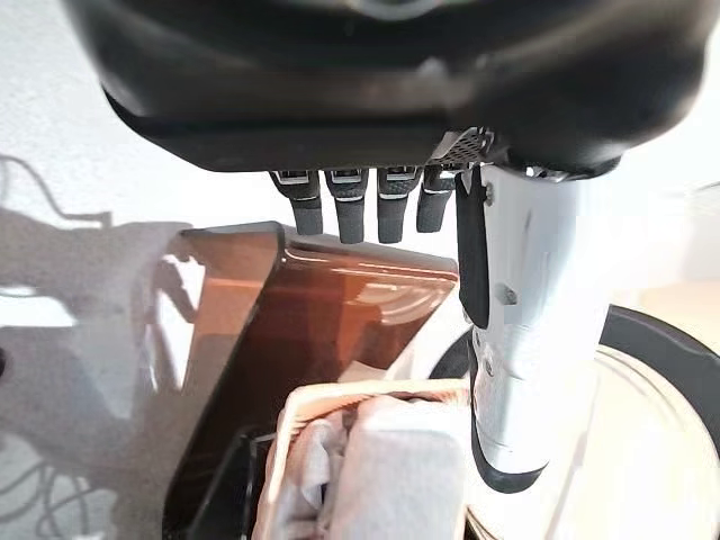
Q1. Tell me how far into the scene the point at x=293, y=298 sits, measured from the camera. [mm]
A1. It's 356 millimetres away.

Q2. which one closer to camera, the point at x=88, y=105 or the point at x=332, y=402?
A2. The point at x=332, y=402 is closer.

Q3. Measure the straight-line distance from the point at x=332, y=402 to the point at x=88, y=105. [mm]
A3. Somewhere around 539 millimetres.

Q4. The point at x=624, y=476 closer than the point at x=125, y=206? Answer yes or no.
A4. Yes

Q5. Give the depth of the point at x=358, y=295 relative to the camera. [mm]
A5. The point at x=358, y=295 sits about 415 millimetres away.

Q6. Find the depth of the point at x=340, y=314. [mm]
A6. Close to 422 millimetres.

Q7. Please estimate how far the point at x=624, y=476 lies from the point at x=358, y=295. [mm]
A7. Approximately 352 millimetres.

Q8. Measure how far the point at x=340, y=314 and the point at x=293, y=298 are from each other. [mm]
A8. About 81 millimetres apart.

